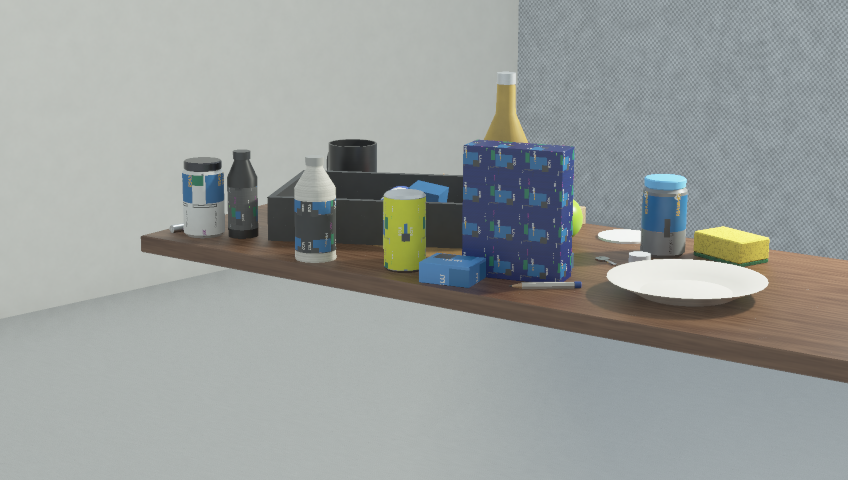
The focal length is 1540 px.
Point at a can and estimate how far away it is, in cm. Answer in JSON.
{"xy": [404, 230], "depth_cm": 238.4}
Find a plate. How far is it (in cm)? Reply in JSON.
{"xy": [687, 281], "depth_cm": 234.4}
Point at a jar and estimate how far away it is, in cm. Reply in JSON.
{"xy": [664, 215], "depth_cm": 248.4}
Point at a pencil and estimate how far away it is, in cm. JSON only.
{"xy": [547, 285], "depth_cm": 230.9}
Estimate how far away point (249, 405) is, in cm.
426.0
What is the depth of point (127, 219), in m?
5.396
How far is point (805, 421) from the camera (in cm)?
415.3
